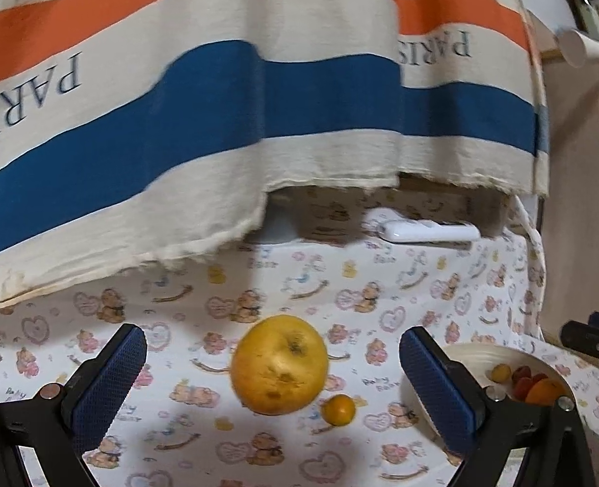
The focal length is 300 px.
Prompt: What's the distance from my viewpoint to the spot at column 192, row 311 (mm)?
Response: 265 millimeters

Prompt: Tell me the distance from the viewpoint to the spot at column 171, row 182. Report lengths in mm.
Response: 147 millimeters

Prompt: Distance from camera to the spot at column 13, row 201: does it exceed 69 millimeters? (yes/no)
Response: Yes

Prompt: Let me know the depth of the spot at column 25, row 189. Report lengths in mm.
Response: 148 millimeters

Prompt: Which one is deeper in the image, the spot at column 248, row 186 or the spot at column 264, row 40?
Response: The spot at column 264, row 40

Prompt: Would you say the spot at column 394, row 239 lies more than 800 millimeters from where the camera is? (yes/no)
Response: No

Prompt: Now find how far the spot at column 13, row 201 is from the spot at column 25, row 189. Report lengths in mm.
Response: 15 millimeters

